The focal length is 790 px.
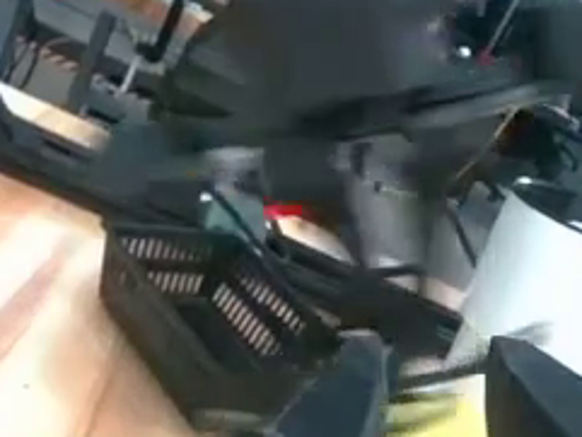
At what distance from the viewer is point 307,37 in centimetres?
25.4

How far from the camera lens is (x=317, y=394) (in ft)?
0.28

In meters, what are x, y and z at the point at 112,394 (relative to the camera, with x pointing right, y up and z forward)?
(-0.097, -0.097, 0.442)

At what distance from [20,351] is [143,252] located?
109 mm

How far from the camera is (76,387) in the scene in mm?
436

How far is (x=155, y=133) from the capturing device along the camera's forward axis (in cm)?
26.9

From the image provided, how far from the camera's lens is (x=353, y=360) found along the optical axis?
9.7cm

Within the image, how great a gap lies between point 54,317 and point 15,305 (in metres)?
0.02

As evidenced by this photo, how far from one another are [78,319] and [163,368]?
0.07 m

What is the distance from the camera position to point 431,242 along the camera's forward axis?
0.871ft

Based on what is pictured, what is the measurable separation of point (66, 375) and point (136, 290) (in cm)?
6.4

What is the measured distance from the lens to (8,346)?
443 mm

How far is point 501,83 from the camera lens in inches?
10.03

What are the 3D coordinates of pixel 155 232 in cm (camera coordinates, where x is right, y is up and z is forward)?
(-8.7, -1.0, 53.0)

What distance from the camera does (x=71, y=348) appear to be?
0.46 metres

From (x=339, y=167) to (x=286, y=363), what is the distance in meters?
0.27

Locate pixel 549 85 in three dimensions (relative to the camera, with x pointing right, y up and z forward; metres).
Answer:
(0.083, 0.043, 0.247)
